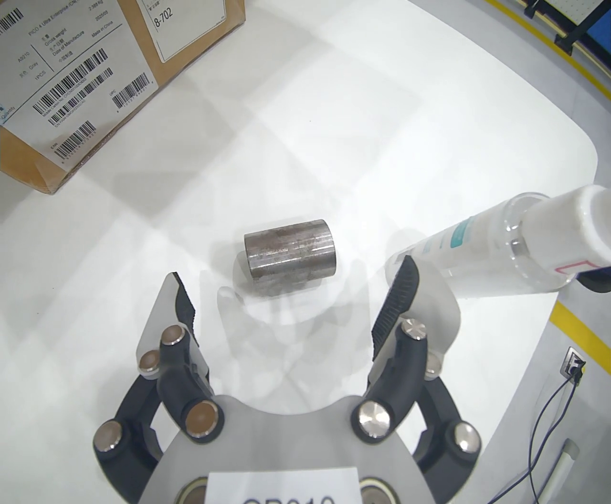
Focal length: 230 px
<question>Is the separation between the surface at (224, 60) and the camera under 9.9 centimeters?
[a] Yes [b] No</question>
<answer>b</answer>
<question>How far is the surface at (139, 151) away from the short dull grey metal cylinder at (291, 260)?
[a] 9.2 centimeters [b] 15.8 centimeters</question>
<answer>b</answer>
<question>From this vantage point, how far off is the short dull grey metal cylinder at (291, 260)?
[a] 11.0 centimeters [b] 7.5 centimeters</question>
<answer>a</answer>
